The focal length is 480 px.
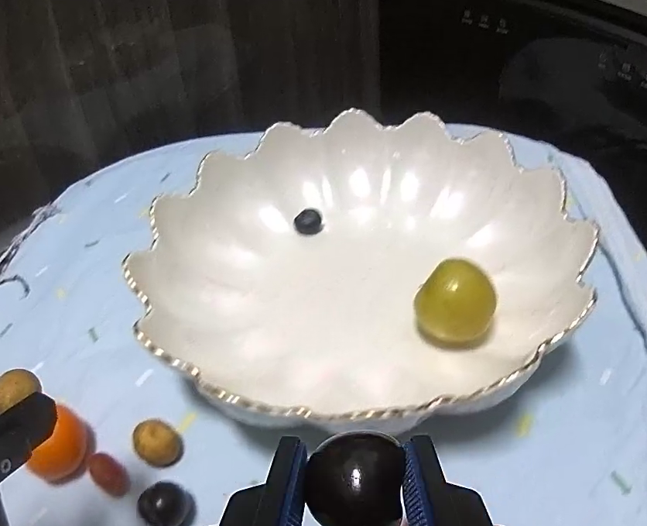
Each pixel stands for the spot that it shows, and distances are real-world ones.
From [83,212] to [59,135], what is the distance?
172mm

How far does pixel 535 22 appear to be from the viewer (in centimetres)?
44.6

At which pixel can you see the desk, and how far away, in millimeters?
(617, 407), 231 millimeters

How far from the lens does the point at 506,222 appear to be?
1.056 feet

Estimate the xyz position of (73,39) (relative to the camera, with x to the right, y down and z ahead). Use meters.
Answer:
(-0.303, -0.278, 0.475)

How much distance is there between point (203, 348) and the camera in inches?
10.61

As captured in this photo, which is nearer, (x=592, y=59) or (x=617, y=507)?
(x=617, y=507)

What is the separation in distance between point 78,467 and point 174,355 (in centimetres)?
10.3

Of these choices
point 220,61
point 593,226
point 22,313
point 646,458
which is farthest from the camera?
point 220,61

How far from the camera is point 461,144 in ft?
1.172

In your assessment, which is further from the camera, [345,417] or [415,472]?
[345,417]

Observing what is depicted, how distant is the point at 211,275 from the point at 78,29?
395 mm

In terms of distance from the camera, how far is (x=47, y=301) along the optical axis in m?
0.351

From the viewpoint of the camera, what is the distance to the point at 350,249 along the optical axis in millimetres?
353

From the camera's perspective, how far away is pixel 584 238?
25.2cm

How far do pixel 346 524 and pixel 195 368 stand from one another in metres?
0.139

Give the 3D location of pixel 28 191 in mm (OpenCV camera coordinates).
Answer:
(-390, -105, 540)

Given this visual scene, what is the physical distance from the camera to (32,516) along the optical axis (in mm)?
214

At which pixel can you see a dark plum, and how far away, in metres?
(354, 488), 0.099 metres
